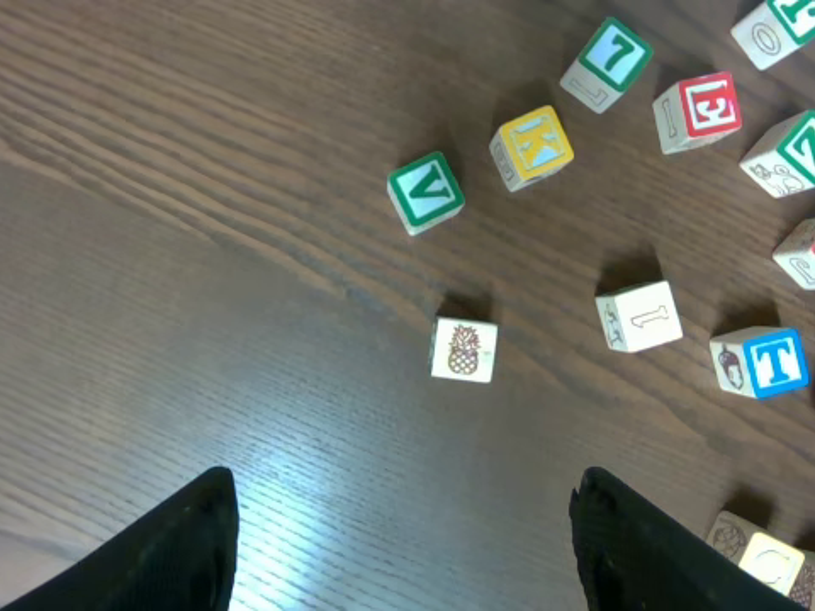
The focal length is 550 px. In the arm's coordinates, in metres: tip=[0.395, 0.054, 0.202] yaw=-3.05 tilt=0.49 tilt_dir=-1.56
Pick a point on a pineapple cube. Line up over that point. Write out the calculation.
Pineapple cube: pixel (464, 350)
Going straight down, the gripper lands at: (381, 379)
Offset right in the image ≈ 0.041 m
Offset up in the image ≈ 0.018 m
Image right, in the arm's axes = (cos(yaw), sin(yaw)) = (cos(-3.05), sin(-3.05)) = (-0.996, -0.091)
Image up, in the arm's axes = (-sin(yaw), cos(yaw)) = (0.091, -0.996)
Move = offset right * image right + offset up * image up = 0.041 * (-0.996, -0.091) + 0.018 * (0.091, -0.996) = (-0.039, -0.022) m
Target = tip + move = (0.395, 0.054) + (-0.039, -0.022) = (0.356, 0.032) m
Length of the move = sqrt((-0.039)^2 + (-0.022)^2) = 0.045 m
Lined up already (within 0.02 m)? 0.045 >= 0.02, so no
